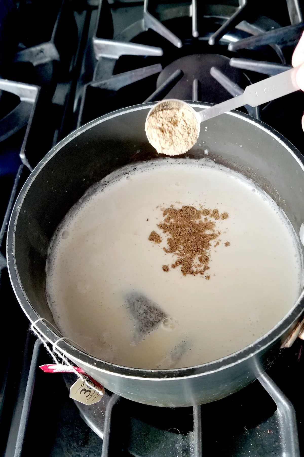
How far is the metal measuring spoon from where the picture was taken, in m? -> 0.414m.
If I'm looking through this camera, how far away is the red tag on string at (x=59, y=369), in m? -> 0.367m.
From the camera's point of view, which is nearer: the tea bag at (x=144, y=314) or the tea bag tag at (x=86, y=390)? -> The tea bag tag.
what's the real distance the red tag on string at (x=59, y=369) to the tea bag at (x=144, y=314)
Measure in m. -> 0.098m.
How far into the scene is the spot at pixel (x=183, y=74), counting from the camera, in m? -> 0.496m.
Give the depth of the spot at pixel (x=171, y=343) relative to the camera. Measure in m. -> 0.426m.
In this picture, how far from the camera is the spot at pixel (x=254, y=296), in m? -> 0.452m.
